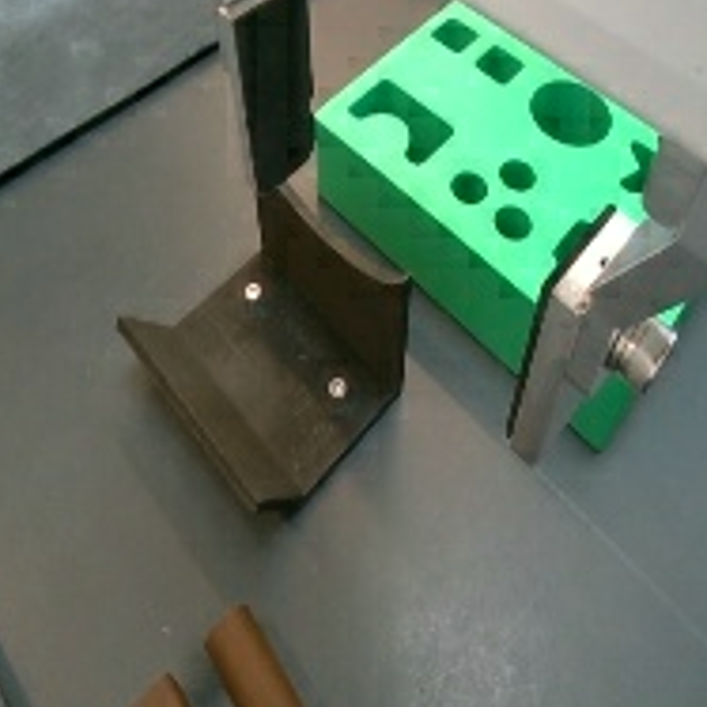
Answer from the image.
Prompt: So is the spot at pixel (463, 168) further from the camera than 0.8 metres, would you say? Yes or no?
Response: no

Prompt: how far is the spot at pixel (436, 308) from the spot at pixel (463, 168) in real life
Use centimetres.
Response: Looks like 6.6 centimetres.

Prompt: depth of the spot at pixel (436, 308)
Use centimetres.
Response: The camera is 37.6 centimetres from the spot at pixel (436, 308).

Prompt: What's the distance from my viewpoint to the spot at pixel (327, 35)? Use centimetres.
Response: I'd estimate 51.2 centimetres.

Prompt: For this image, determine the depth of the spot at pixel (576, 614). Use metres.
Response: Around 0.285 metres.

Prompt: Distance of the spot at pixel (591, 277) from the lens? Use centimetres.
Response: It's 10.9 centimetres away.

